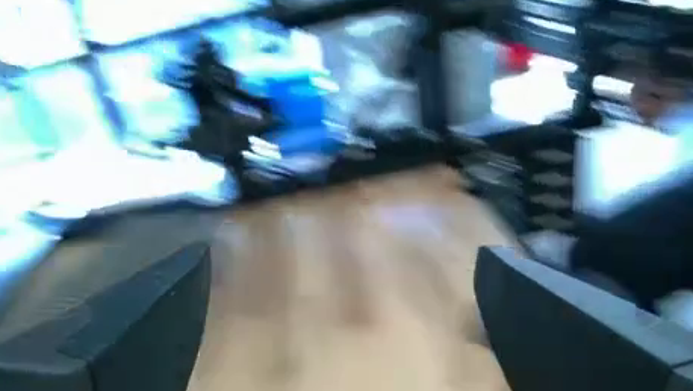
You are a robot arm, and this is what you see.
In camera coordinates, point [415, 182] has a depth of 91.8 centimeters.
From where the picture was taken, point [522, 243] is about 69.3 centimeters away.
When point [419, 340] and point [183, 196] are compared by distance to the camera, the closer is point [419, 340].
Point [400, 291] has a depth from the camera of 63.2 centimeters.
